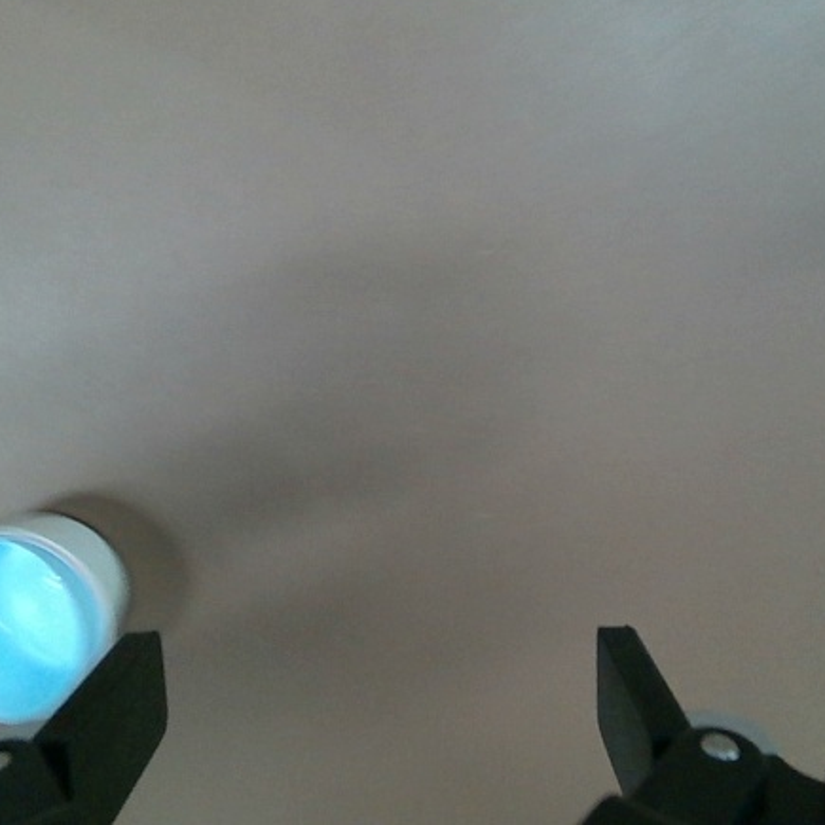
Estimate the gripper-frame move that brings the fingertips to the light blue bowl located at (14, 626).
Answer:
left: 262 mm, then down: 145 mm, then forward: 306 mm
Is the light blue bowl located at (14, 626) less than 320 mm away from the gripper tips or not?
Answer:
no
